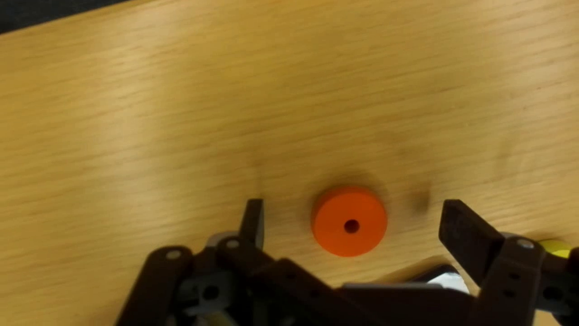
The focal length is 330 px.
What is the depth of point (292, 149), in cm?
15.7
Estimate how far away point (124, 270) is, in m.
0.177
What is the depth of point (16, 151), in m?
0.154
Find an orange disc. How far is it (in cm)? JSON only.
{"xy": [348, 213], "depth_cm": 15.8}
